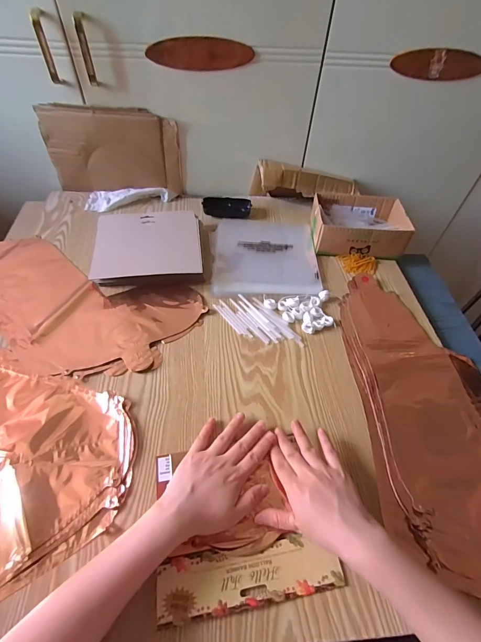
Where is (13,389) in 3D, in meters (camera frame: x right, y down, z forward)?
(-0.324, 0.098, 0.463)

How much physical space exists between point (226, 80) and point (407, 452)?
72.2 centimetres

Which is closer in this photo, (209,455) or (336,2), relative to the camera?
(209,455)

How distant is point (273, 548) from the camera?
1.187ft

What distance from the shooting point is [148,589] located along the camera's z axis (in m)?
0.335

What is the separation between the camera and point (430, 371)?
502 millimetres

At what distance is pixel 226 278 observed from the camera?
618 millimetres

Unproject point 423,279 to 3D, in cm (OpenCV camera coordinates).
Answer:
(36.9, -8.3, 65.6)

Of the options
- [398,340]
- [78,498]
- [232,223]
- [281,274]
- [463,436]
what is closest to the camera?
[78,498]

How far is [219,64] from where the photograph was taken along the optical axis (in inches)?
24.16

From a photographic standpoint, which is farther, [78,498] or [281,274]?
[281,274]

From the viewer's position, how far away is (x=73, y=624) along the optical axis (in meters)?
0.271

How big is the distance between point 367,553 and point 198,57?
2.625 feet

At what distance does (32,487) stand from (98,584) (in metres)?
0.159

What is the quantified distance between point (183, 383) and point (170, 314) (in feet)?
0.431

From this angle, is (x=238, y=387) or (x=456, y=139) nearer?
(x=238, y=387)

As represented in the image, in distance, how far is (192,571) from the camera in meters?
0.343

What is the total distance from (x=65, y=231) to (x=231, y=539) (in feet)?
2.170

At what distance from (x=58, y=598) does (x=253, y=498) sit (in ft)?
0.656

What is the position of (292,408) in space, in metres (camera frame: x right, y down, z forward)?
(0.075, 0.126, 0.468)

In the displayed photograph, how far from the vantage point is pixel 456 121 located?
72.9cm

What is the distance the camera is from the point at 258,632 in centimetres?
31.9

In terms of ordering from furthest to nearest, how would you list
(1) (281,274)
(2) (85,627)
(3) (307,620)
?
(1) (281,274) → (3) (307,620) → (2) (85,627)
